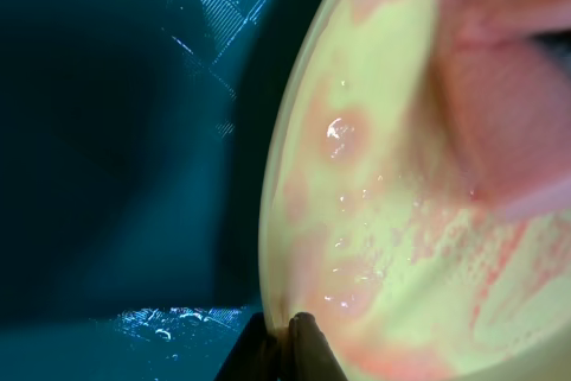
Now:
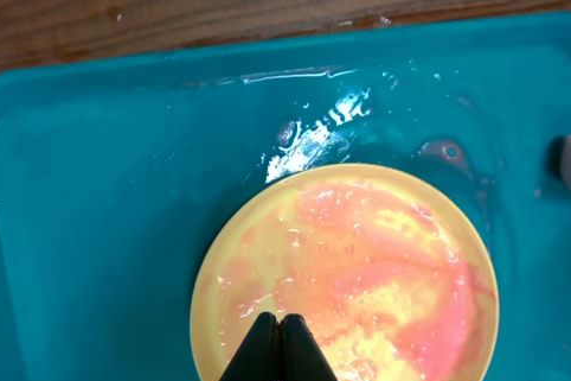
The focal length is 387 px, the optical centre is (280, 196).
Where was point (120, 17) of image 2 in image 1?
out of view
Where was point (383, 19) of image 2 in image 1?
out of view
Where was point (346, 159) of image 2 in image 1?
out of view
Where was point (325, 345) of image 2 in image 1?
[393, 366]
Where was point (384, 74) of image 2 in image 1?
out of view
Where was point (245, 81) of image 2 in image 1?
out of view
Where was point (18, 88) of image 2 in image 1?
out of view
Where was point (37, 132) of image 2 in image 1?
out of view
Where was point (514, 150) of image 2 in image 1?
out of view
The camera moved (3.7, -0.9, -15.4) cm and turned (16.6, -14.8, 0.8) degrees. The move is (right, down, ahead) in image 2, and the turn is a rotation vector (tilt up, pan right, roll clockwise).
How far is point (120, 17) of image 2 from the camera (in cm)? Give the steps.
In image 1: out of view, so can't triangulate
Estimated depth ≈ 23.1 cm
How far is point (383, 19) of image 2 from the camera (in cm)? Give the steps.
In image 1: out of view, so can't triangulate
Estimated depth ≈ 24.3 cm
